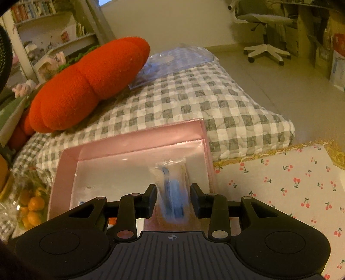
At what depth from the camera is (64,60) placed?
1.832 feet

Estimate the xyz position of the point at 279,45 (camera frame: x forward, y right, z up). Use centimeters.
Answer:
(136.6, 134.1, 130.1)

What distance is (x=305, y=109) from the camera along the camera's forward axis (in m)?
0.747

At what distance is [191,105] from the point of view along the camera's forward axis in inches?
10.00

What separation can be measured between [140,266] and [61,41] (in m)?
2.218

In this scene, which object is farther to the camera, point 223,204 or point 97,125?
point 97,125

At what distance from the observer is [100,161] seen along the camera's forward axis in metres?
0.263

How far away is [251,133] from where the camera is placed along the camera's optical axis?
8.97 inches

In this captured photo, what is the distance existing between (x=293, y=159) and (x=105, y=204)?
26.2 centimetres

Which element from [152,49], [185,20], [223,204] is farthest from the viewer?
[152,49]

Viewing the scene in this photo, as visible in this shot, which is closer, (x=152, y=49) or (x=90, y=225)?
(x=90, y=225)

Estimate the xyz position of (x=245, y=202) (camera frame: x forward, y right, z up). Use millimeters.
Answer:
(81, 40, -30)

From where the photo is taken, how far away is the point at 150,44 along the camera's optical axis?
1683 mm

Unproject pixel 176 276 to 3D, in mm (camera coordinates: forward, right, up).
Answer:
(36, 1, -38)

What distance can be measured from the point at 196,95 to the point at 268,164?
6.48 inches

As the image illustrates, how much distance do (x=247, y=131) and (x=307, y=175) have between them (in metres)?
0.123

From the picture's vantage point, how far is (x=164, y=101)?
0.906 feet

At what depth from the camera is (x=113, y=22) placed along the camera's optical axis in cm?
143.0

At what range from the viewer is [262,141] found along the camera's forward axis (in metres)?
0.230

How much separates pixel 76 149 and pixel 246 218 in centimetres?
27.4

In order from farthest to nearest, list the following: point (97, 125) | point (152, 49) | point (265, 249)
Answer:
point (152, 49)
point (97, 125)
point (265, 249)

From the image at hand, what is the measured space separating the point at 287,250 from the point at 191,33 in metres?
2.089
